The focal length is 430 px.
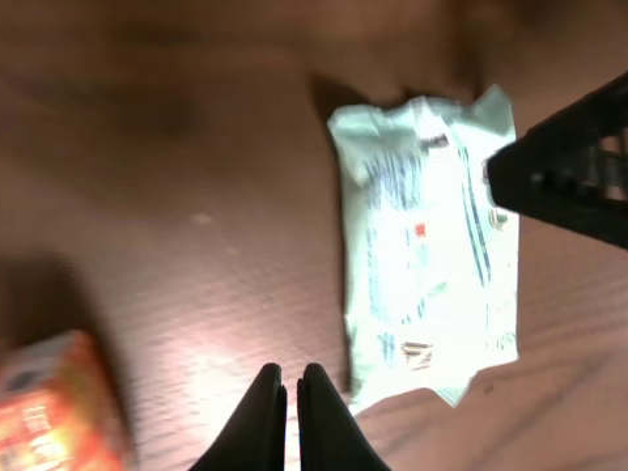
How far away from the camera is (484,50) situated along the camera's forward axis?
0.622 feet

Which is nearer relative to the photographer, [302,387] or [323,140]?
[302,387]

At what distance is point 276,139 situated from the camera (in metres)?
0.171

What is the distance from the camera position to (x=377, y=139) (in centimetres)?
16.4

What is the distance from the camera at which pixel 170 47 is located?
0.507 feet

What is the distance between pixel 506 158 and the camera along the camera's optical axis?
12.4cm

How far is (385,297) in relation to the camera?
6.79 inches

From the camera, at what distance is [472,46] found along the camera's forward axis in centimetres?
18.8

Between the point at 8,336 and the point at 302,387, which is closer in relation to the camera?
the point at 302,387

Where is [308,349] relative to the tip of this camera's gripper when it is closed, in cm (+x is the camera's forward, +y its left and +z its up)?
(9.5, -0.4, -1.7)

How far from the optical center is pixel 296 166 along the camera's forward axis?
0.175 m

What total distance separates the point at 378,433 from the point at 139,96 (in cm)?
18.4

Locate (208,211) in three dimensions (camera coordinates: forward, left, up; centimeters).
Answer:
(16.8, 4.2, 1.0)

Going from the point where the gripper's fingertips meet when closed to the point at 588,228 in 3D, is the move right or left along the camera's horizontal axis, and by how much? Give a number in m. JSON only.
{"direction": "right", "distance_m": 0.078}

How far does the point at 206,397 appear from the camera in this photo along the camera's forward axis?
180 mm

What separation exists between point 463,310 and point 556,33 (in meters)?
0.133

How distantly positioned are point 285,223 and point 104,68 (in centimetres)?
9.0

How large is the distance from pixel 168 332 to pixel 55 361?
0.044m

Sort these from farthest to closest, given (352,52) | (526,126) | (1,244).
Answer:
(526,126), (352,52), (1,244)

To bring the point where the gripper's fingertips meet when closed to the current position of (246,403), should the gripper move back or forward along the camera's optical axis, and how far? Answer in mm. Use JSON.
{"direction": "back", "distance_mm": 22}

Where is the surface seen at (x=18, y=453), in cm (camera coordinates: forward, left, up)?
(11.4, 8.4, -6.2)

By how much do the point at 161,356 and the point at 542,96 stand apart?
20.5cm

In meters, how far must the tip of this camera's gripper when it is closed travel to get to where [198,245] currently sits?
0.089

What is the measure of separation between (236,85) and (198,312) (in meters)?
0.092

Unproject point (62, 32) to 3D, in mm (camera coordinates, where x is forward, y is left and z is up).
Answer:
(144, 89, 72)

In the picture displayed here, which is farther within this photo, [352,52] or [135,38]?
[352,52]

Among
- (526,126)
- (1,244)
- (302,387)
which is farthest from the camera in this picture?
(526,126)
